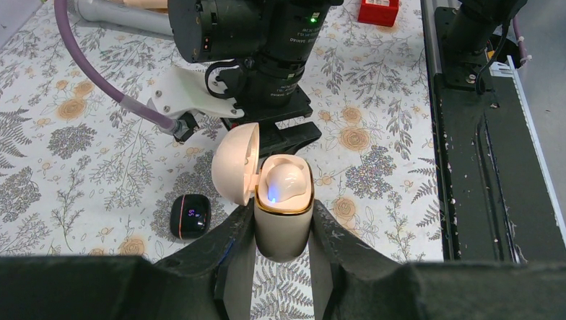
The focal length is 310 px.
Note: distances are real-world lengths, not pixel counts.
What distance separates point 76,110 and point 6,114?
0.325 ft

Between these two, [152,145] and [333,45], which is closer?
[152,145]

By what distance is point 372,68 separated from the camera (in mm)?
500

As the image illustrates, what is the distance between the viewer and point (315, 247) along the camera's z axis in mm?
111

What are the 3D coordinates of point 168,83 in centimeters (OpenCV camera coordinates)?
(-10.1, -6.8, 27.6)

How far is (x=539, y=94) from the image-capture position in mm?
465

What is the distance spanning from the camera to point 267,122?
307 mm

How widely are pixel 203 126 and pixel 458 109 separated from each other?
14.56 inches

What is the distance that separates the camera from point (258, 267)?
338 millimetres

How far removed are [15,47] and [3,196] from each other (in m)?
0.295

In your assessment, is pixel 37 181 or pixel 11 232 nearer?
pixel 11 232

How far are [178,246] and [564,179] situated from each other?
0.485 m

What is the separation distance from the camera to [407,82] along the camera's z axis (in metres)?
0.484

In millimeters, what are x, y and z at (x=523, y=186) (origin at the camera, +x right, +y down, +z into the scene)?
(303, 33, 383)

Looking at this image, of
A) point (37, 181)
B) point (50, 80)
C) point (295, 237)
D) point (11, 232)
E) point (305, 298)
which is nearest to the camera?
point (295, 237)

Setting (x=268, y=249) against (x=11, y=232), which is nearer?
(x=268, y=249)

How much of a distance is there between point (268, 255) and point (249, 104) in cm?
20.5

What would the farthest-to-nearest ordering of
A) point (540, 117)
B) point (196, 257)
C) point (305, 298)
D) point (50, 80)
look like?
point (50, 80)
point (540, 117)
point (305, 298)
point (196, 257)

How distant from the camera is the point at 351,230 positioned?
359mm

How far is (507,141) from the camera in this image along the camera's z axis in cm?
41.9

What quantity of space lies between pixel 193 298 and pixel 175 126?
0.237m

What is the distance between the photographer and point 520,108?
0.450m

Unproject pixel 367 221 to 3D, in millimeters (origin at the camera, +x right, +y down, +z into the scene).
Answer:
(100, 73, 365)
